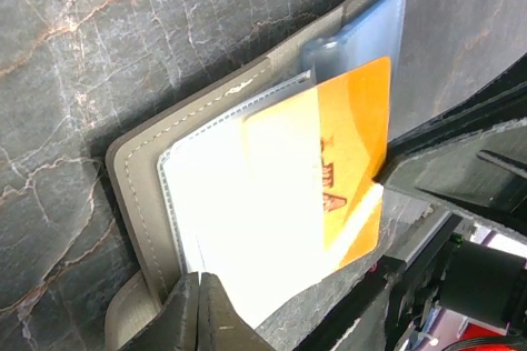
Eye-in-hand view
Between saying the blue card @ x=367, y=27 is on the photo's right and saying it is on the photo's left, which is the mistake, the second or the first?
The second.
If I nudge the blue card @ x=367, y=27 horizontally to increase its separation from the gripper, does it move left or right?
Right.
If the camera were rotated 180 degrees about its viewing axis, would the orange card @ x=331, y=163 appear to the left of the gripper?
Yes.
